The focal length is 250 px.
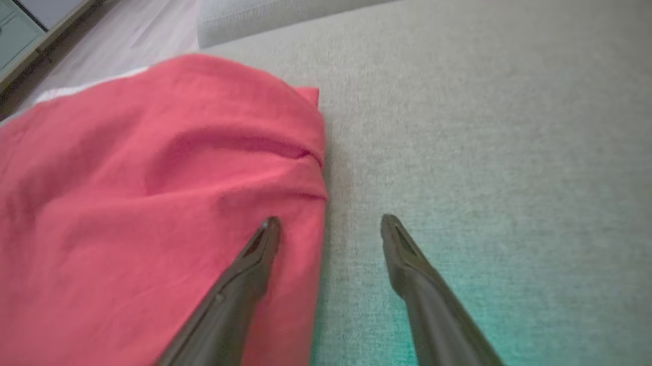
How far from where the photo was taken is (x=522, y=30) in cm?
17.0

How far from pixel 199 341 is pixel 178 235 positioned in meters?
0.050

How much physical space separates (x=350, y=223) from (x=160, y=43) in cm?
175.3

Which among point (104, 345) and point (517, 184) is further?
point (517, 184)

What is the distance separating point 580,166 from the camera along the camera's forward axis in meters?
0.113

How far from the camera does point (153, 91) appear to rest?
112 millimetres

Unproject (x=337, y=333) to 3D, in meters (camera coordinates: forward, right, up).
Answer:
(0.104, 0.005, -0.054)

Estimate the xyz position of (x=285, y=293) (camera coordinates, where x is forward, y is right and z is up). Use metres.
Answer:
(0.094, -0.015, -0.034)

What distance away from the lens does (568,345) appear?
8.6 cm

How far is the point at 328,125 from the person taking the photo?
0.158m

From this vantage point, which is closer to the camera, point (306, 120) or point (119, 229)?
point (119, 229)

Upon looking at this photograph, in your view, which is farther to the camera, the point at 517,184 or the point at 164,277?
the point at 517,184

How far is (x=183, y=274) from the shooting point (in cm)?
9.1

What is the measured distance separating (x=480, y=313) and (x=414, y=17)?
23.2 cm

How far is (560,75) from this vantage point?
0.142m

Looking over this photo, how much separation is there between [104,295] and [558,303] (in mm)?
168

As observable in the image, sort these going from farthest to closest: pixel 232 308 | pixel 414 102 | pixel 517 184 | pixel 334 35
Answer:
pixel 334 35 > pixel 414 102 > pixel 517 184 > pixel 232 308

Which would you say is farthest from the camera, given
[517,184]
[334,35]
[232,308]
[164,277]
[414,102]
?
[334,35]

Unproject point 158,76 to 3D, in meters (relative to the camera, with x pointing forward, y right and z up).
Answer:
(0.113, -0.078, 0.059)

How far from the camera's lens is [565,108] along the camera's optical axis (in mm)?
130

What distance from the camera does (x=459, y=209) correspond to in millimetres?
116

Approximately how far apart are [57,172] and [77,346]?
77mm

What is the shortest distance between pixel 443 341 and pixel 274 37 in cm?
29.0
